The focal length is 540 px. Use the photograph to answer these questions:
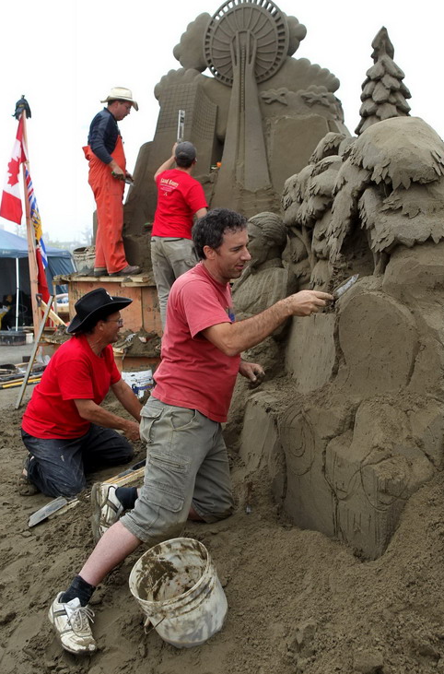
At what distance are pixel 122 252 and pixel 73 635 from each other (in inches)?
180

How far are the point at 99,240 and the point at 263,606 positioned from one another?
479 centimetres

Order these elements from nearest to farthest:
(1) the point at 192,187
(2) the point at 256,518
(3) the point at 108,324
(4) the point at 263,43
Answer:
(2) the point at 256,518
(3) the point at 108,324
(1) the point at 192,187
(4) the point at 263,43

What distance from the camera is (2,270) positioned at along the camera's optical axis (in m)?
12.5

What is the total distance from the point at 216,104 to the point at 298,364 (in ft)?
16.4

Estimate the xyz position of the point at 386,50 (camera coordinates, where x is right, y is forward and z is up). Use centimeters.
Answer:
(132, 434, 230)

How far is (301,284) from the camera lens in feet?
11.0

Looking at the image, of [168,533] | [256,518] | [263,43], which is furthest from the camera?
[263,43]

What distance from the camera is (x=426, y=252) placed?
2.03 metres

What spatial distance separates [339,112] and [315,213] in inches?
170

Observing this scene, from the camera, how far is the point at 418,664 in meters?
1.53

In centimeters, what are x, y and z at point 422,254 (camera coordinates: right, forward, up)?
(75, 203, 31)

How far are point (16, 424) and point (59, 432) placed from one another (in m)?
1.84

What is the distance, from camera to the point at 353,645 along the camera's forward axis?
63.4 inches

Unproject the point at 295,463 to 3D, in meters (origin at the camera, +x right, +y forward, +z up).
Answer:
(0.32, 2.39, -0.56)

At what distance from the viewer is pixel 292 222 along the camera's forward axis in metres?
3.38

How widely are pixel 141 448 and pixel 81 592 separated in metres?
1.83

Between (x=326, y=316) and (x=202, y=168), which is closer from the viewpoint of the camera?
(x=326, y=316)

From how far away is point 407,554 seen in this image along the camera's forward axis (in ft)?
5.80

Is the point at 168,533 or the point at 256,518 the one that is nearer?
the point at 168,533

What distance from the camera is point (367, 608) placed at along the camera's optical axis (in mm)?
1702

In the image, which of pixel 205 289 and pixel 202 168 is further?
pixel 202 168

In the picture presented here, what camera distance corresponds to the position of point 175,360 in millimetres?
2194
